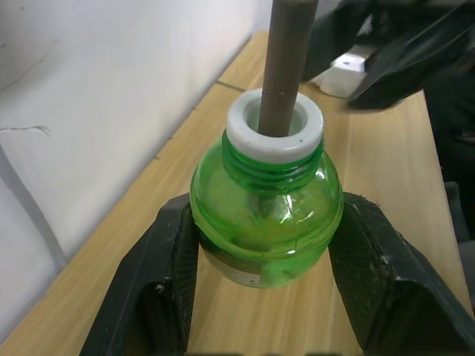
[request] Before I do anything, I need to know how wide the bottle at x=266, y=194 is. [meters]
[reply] The bottle at x=266, y=194 is approximately 0.038 meters in width.
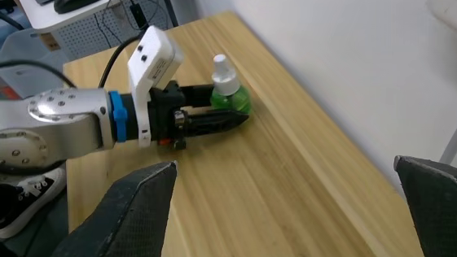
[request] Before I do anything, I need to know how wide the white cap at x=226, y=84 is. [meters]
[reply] The white cap at x=226, y=84 is approximately 0.027 meters in width.
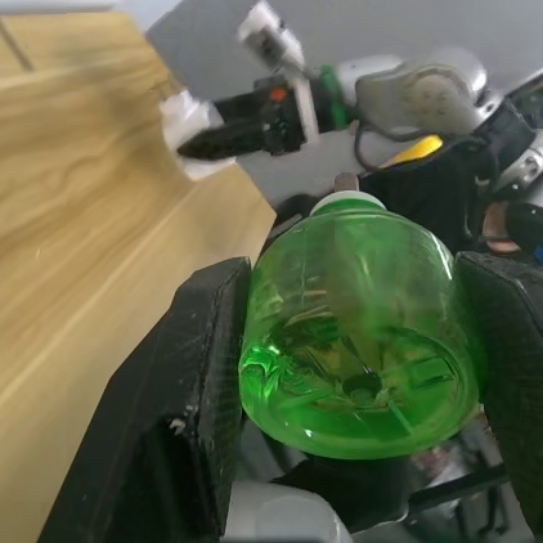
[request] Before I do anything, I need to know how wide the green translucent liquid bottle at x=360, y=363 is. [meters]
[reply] The green translucent liquid bottle at x=360, y=363 is approximately 0.039 meters in width.
